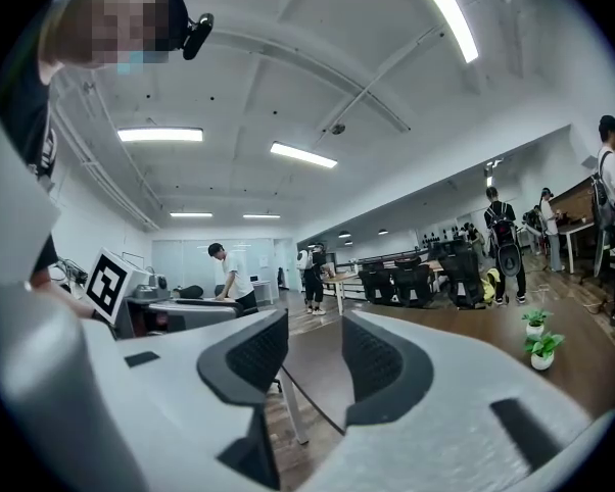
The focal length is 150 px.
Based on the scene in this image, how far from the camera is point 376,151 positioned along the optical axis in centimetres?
298.8

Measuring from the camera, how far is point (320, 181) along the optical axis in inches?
182.32

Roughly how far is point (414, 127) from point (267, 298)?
631.6cm

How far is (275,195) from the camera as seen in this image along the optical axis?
5.347 m

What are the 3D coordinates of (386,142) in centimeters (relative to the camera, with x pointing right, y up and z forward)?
(174.2, 227.0, 271.1)

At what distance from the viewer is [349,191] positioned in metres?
3.917

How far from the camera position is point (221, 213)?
5295 millimetres

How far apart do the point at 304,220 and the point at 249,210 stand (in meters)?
2.251

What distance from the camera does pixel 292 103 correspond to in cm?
195.0

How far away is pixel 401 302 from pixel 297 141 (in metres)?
3.593

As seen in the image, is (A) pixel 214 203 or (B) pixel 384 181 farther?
(A) pixel 214 203

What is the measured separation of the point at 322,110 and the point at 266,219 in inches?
179.84

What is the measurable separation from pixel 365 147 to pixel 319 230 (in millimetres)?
3033

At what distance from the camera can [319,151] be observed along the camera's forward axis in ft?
10.424

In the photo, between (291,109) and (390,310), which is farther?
(291,109)

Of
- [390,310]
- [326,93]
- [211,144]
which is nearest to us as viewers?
[390,310]

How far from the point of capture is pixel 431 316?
64.1 cm

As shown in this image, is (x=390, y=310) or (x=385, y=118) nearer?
(x=390, y=310)

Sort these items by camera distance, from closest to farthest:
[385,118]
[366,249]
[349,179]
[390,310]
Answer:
[390,310] → [385,118] → [349,179] → [366,249]

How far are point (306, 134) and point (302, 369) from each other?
351.2 centimetres

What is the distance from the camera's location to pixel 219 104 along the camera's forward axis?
1.714m

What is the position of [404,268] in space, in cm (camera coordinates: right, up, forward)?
(124.0, -31.5, 178.0)

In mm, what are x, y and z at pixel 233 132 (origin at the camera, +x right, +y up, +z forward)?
(-1475, 2182, 2385)
